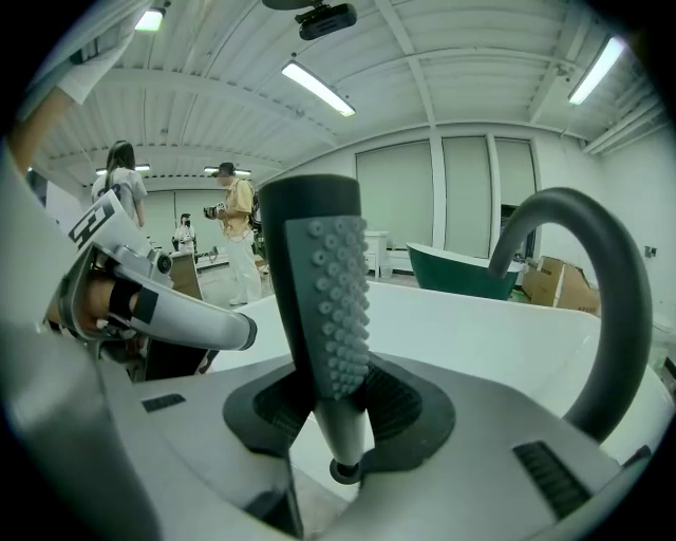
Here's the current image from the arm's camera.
Question: closer to camera: pixel (324, 146) or pixel (471, 183)? Tell me briefly.
Answer: pixel (471, 183)

Question: Pixel (440, 189) and pixel (462, 294): which one is nearer to the camera? Tell me briefly.
Answer: Pixel (462, 294), by the look of it.

Question: Tell me by how much pixel (308, 157) is farther from the camera than pixel (481, 245). Tell me briefly.
Answer: Something like 1.25 m.

Question: camera to pixel (426, 140) distance pls
Tell me briefly.
Answer: 2.25 m, roughly.

